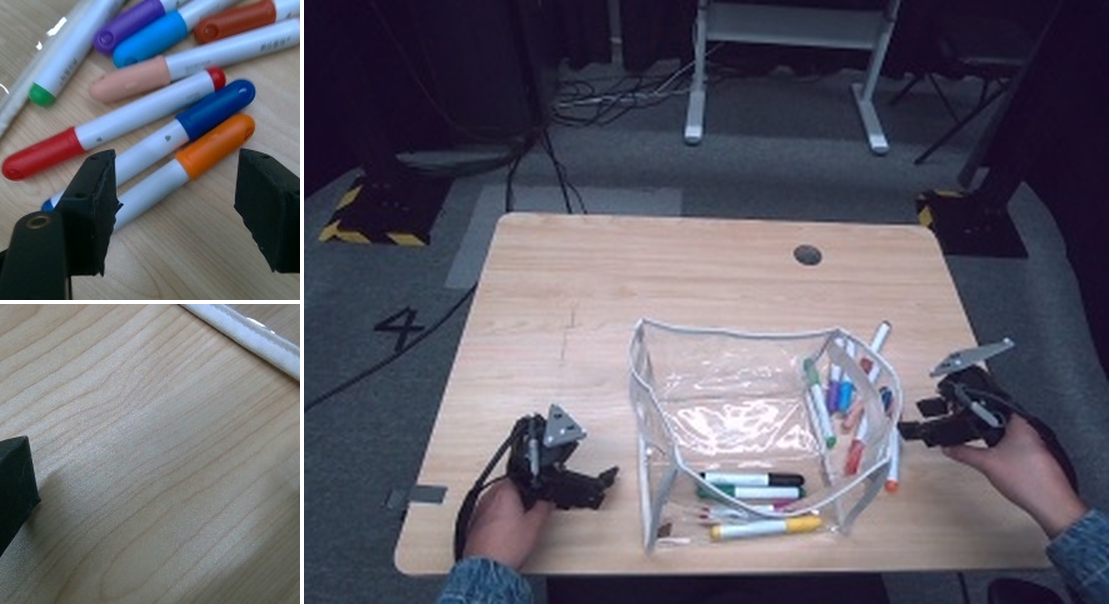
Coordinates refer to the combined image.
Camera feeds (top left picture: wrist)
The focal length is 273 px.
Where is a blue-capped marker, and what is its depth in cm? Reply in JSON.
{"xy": [189, 125], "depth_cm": 14.6}
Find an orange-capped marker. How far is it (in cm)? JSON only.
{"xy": [189, 160], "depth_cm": 14.3}
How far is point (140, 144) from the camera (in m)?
0.149
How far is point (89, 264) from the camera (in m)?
0.072
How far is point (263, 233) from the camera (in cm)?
8.0
